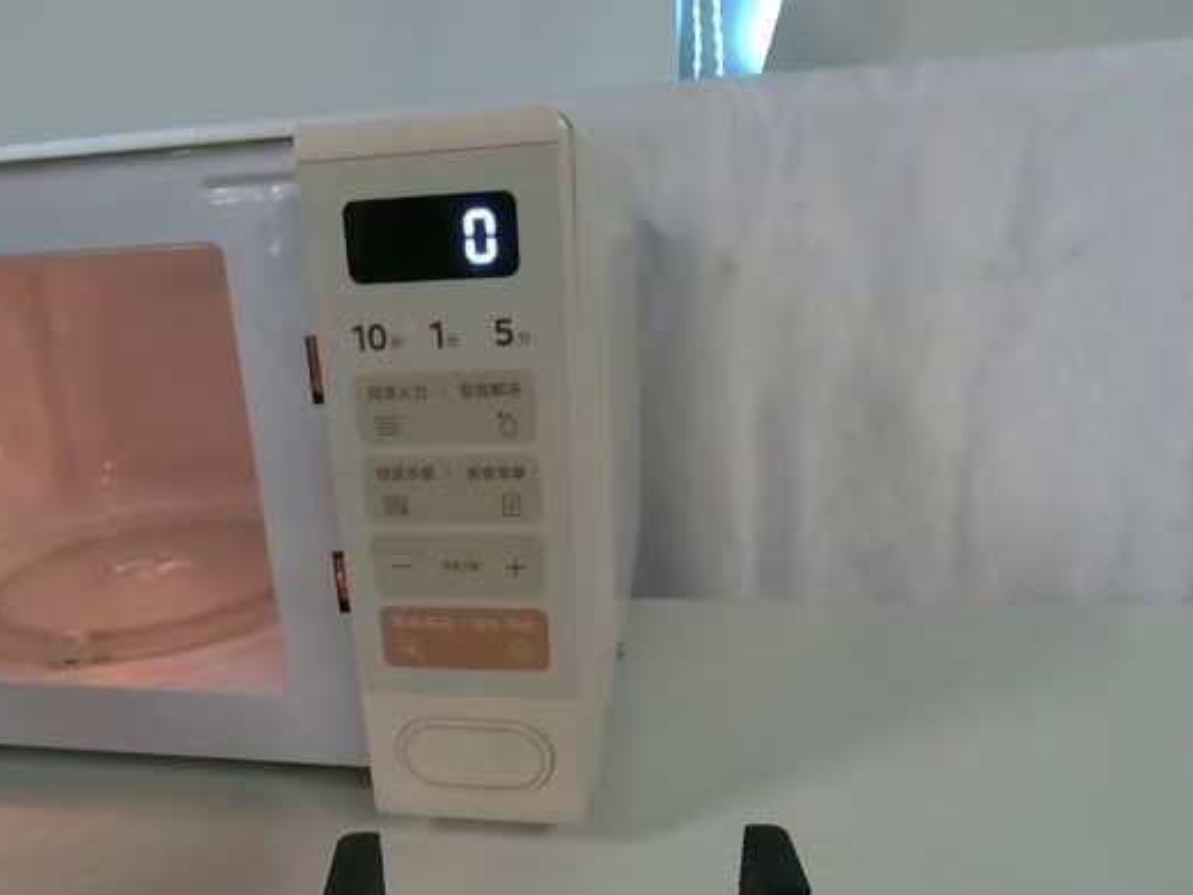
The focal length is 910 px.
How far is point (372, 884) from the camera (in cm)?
16.0
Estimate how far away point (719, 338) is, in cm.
57.0
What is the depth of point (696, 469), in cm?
60.0
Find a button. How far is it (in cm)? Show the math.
Position in the image: (471, 753)
Edges: (395, 752), (553, 757)
Size in pixels = sqrt((553 - 395)^2 + (757 - 752)^2) = 158 px
True size ≈ 5.8 cm
Distance from the camera = focal length * true size / size in pixels = 910 * 5.8 / 158 = 33.4 cm
